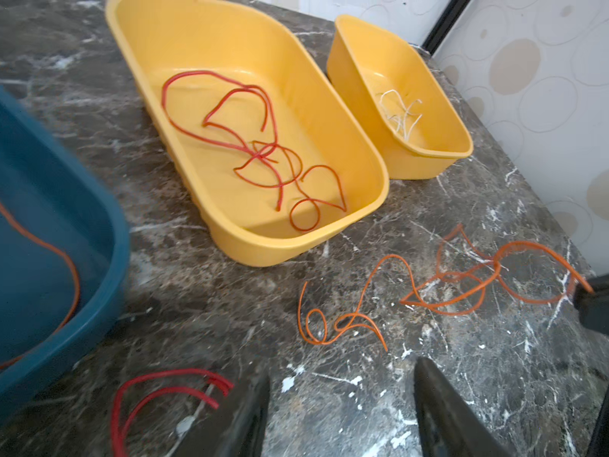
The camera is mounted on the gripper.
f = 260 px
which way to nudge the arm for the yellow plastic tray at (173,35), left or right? left
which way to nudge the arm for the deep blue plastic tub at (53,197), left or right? left
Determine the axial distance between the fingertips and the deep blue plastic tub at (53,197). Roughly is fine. around 9cm
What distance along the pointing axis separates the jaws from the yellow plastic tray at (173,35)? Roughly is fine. around 23cm
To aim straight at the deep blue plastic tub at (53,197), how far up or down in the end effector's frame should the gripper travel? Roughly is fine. up by 3cm
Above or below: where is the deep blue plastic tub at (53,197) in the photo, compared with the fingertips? above
